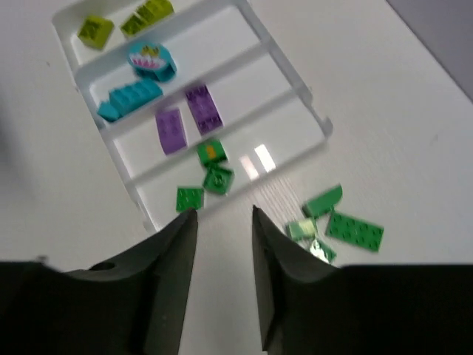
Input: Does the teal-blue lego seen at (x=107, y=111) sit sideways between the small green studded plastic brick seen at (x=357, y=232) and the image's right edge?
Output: No
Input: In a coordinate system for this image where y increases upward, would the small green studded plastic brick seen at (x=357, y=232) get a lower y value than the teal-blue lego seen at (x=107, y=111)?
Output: Yes
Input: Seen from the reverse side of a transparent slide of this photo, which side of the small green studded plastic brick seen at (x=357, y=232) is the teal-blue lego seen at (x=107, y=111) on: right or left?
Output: Right
